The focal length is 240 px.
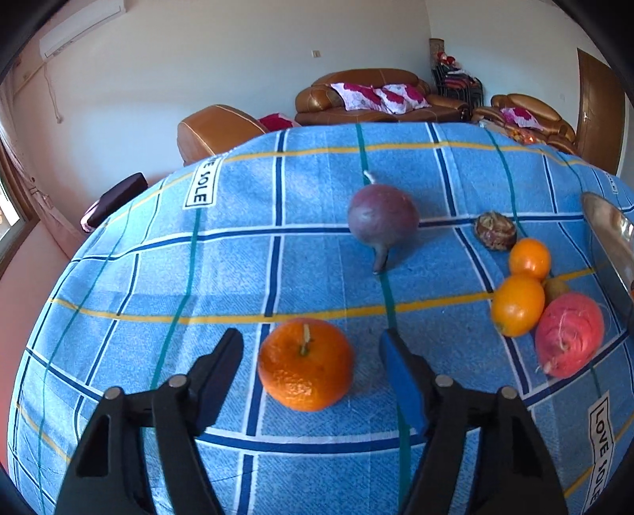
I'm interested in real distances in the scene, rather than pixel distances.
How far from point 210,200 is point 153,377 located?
16.2 centimetres

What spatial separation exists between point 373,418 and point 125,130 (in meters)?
2.35

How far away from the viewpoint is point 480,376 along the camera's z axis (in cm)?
10.2

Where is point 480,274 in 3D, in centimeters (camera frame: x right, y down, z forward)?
(12.6, 0.3, 14.8)

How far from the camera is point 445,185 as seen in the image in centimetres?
19.0

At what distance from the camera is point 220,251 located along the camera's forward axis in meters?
0.19

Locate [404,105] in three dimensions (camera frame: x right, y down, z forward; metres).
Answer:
(0.934, -1.635, 1.861)

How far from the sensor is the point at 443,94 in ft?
8.25

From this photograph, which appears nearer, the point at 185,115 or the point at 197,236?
the point at 197,236

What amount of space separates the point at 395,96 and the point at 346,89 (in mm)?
540

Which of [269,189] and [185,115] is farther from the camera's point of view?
[185,115]

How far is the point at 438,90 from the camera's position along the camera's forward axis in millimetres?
2540

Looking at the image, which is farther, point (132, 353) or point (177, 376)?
point (132, 353)

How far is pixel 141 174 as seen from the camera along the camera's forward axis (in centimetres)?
130.3

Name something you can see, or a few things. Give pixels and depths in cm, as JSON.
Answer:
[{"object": "dusky purple fruit", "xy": [382, 218], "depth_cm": 15.1}, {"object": "tablecloth", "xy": [317, 254], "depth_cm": 18.4}, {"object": "bright orange mandarin", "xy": [304, 364], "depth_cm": 9.6}]

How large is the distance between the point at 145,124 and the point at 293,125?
1.28m

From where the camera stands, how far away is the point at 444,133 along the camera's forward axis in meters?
0.19

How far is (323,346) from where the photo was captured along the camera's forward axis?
101mm
